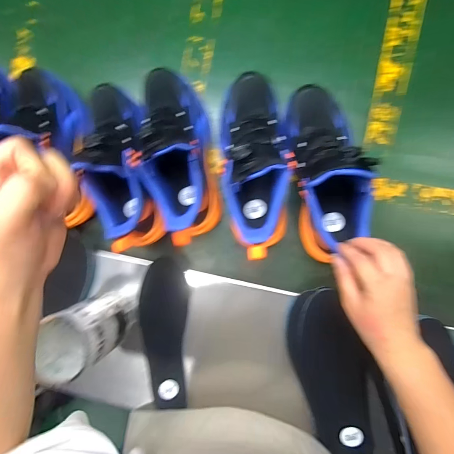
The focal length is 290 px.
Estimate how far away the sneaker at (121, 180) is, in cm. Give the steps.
Edge pixels: (95, 87), (129, 249)
True size parallel to the image plane ≈ 22.7 cm
Apparent size = √((129 - 95)² + (249 - 87)²) = 166 px
Distance from the camera = focal length · true size / apparent size = 290 · 22.7 / 166 = 39.7 cm
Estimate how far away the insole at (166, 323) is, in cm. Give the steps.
Edge pixels: (164, 256), (161, 409)
True size parallel to the image plane ≈ 23.7 cm
Apparent size = √((164 - 161)² + (409 - 256)²) = 153 px
Distance from the camera = focal length · true size / apparent size = 290 · 23.7 / 153 = 44.9 cm
